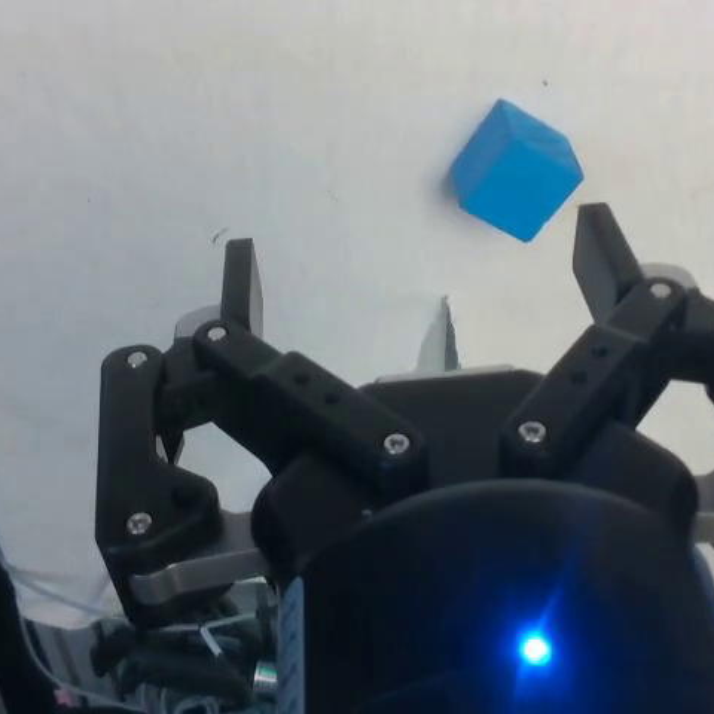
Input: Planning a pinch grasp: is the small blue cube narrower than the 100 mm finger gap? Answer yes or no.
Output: Yes.
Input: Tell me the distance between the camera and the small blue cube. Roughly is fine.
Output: The camera is 493 mm from the small blue cube.
